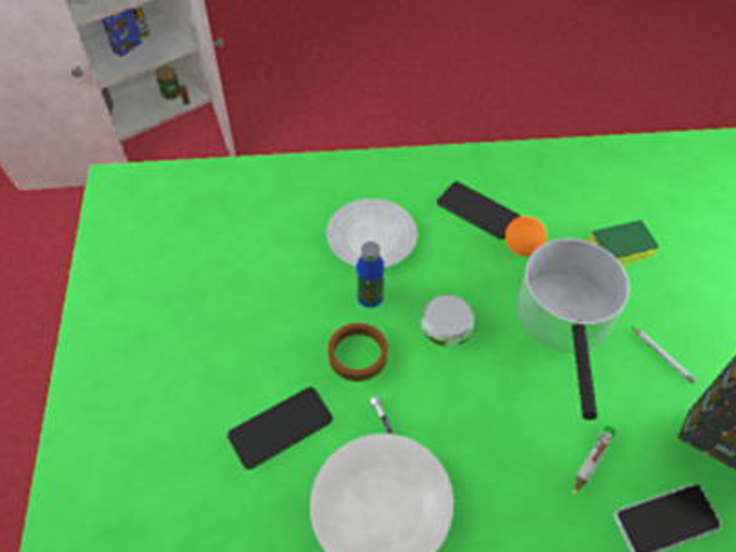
<question>how far away is the marker at (594, 457) from the camera in this shot
I need it in mm. A rough figure will do. Format: JSON</question>
<answer>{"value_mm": 1008}</answer>
<question>Need the farther of the spot at pixel (170, 185) and the spot at pixel (59, 309) from the camera. Format: JSON</question>
<answer>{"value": "spot at pixel (59, 309)"}</answer>
<question>Give the 3D distance separating the phone at (667, 521) and the pot at (572, 295). I need it in mm. A rough figure will do. Format: JSON</question>
<answer>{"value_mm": 400}</answer>
